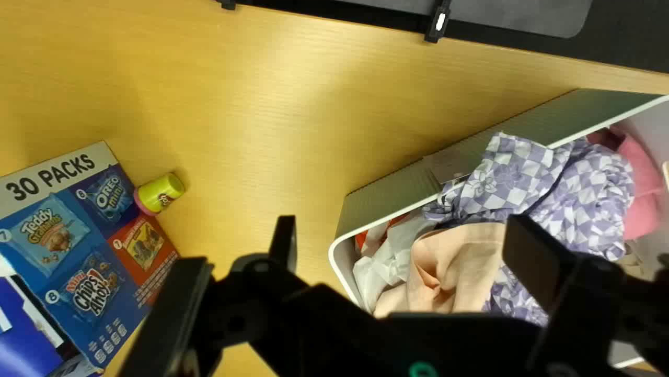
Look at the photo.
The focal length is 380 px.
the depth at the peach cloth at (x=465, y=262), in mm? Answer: 371 millimetres
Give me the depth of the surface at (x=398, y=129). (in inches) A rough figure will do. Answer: 21 inches
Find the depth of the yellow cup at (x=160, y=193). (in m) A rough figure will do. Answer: 0.56 metres
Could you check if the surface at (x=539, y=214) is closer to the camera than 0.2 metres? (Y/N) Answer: N
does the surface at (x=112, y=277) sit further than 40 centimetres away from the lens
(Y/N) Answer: Y
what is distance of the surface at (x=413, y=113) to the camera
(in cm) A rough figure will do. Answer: 53 centimetres
